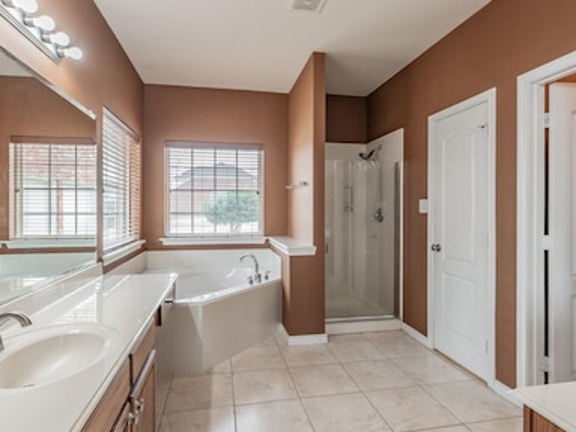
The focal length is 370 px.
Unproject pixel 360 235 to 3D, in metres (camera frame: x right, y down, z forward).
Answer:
(0.78, 0.21, 4.01)

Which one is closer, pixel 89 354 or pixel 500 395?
pixel 89 354

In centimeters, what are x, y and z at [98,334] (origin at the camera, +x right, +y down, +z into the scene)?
(-73, 46, 141)

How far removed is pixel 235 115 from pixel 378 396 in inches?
126

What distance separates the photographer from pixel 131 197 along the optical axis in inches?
141

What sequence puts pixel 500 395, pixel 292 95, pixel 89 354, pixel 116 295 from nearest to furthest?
pixel 89 354 → pixel 116 295 → pixel 500 395 → pixel 292 95

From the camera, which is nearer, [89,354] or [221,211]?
[89,354]

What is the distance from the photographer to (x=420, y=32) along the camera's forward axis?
2.85 metres

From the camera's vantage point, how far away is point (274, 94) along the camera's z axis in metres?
4.33

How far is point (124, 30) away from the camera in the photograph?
2.81m

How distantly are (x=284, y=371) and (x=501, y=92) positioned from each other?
2437 millimetres

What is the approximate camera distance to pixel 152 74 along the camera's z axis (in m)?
3.76

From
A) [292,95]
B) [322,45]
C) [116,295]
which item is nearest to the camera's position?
[116,295]

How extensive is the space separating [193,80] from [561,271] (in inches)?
143

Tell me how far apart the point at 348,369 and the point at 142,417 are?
5.49 feet

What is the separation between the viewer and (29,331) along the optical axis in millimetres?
1378

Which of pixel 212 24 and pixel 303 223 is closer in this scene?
pixel 212 24

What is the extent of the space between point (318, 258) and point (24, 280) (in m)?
2.22

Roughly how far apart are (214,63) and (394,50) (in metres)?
1.66

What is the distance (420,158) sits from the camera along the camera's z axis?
3.30 meters

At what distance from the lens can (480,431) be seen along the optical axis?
2.06 metres

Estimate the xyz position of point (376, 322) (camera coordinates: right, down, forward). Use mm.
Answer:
(877, 1056, 3676)

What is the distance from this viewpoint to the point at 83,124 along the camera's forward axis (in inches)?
86.8
